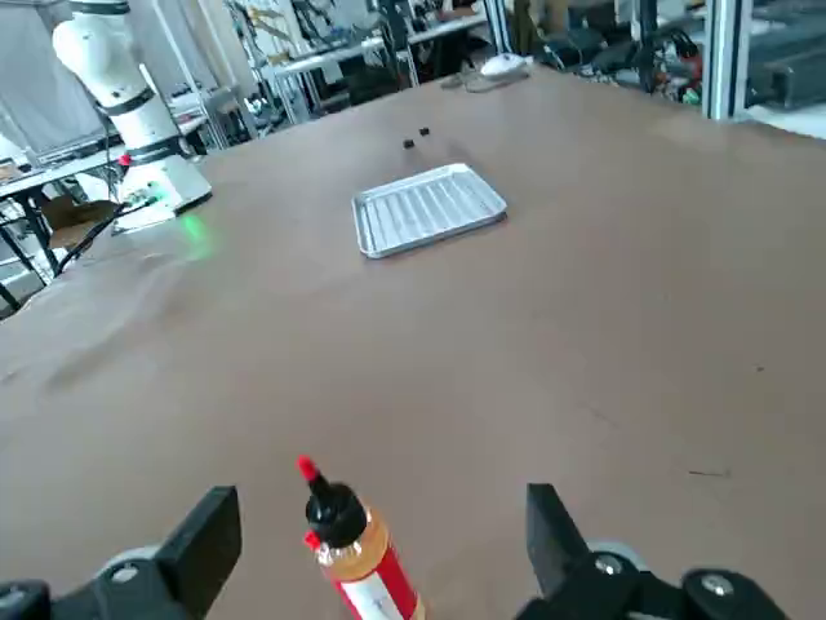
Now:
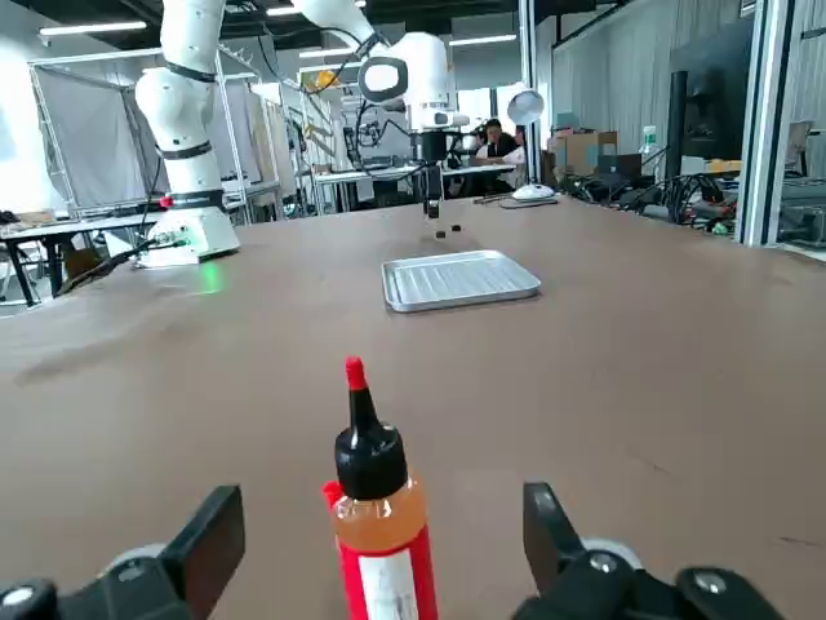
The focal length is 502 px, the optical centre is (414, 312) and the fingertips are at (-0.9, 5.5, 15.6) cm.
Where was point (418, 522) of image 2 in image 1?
[382, 550]
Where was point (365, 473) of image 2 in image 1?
[333, 533]
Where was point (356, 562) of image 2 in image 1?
[340, 586]
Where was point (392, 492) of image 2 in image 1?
[357, 538]
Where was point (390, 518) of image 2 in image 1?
[360, 554]
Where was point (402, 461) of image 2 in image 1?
[360, 514]
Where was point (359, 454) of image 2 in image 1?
[325, 522]
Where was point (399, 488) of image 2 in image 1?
[362, 533]
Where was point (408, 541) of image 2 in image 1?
[376, 567]
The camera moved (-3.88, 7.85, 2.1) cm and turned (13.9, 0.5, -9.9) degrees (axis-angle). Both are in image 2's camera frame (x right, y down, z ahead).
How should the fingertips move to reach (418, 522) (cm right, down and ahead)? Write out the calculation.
Same point in image 1: (382, 550)
Lens distortion: small
With the camera's turn undone = (382, 550) rotated by (-13.9, -0.5, 9.9) degrees = (313, 710)
Shift in y = 710 - 522 = 188 px
Pixels from centre = 710 - 312 = 398 px
Depth = (focal length * move down - pixels from centre * move ahead) / shift = (502 * 7.85 - 398 * 2.1) / 188 = (3940.7 - 835.8) / 188 = 3104.9 / 188 = 16.5 cm
Right of the camera = (x - centre x) * depth / focal length = (418 - 414) * 16.5 / 502 = 0.1 cm
Down from the camera = (y - centre y) * depth / focal length = (522 - 312) * 16.5 / 502 = 6.9 cm
Offset = (right, down, depth) - fingertips = (0.1, 6.9, 16.5) - (-0.9, 5.5, 15.6) = (1.0, 1.4, 0.9) cm
Between the fingers? maybe
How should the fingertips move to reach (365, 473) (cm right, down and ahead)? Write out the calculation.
Same point in image 1: (333, 533)
Lens distortion: small
With the camera's turn undone = (333, 533) rotated by (-13.9, -0.5, 9.9) degrees = (262, 678)
Shift in y = 678 - 473 = 205 px
Pixels from centre = 678 - 312 = 366 px
Depth = (focal length * move down - pixels from centre * move ahead) / shift = (502 * 7.85 - 366 * 2.1) / 205 = (3940.7 - 768.6) / 205 = 3172.1 / 205 = 15.5 cm
Right of the camera = (x - centre x) * depth / focal length = (365 - 414) * 15.5 / 502 = -1.5 cm
Down from the camera = (y - centre y) * depth / focal length = (473 - 312) * 15.5 / 502 = 5.0 cm
Offset = (right, down, depth) - fingertips = (-1.5, 5.0, 15.5) - (-0.9, 5.5, 15.6) = (-0.6, -0.5, -0.1) cm
Between the fingers? yes
